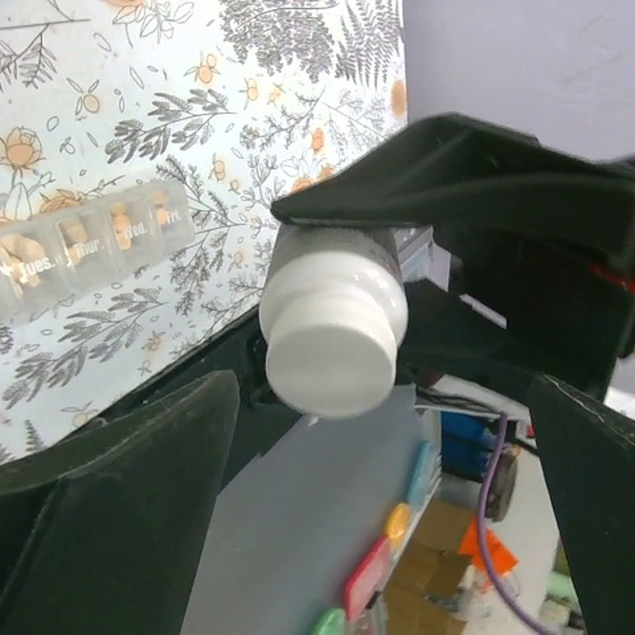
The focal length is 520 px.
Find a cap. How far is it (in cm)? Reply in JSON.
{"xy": [332, 353], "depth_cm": 15.2}
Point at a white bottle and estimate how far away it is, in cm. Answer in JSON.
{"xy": [332, 303], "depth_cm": 15.2}
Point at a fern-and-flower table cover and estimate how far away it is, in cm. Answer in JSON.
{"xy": [244, 99], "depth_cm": 37.8}
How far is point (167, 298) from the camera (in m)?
0.345
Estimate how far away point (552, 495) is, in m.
0.132
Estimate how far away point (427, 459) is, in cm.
89.5
